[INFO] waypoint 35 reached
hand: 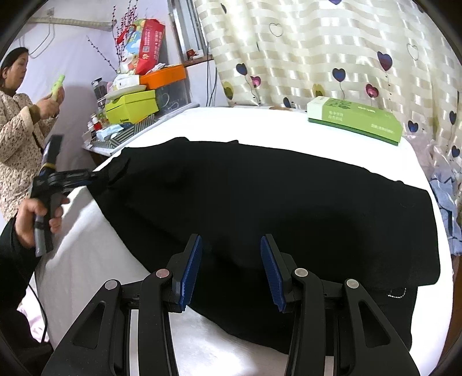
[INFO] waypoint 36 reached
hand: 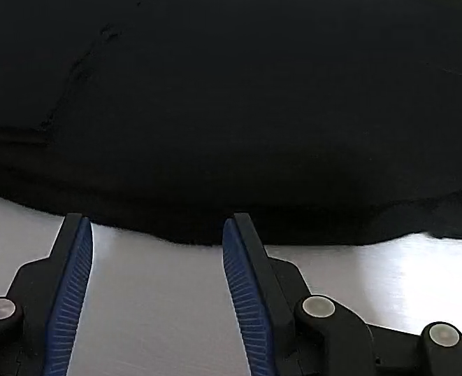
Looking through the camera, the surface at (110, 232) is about 17.0cm away.
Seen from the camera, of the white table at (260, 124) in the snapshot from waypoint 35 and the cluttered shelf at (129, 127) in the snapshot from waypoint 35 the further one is the cluttered shelf.
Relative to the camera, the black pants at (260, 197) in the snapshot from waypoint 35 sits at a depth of 20.2cm.
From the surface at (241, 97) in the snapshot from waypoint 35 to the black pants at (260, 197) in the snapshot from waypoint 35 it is 48.4cm.
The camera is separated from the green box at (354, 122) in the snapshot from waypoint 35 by 29.4cm.
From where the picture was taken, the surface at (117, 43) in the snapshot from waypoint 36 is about 23.0cm away.
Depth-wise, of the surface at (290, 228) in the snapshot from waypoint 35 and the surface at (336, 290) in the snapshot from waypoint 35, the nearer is the surface at (336, 290) in the snapshot from waypoint 35.
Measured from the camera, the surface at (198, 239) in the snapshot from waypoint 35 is 11.0cm away.
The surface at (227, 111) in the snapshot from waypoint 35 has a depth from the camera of 51.0cm.
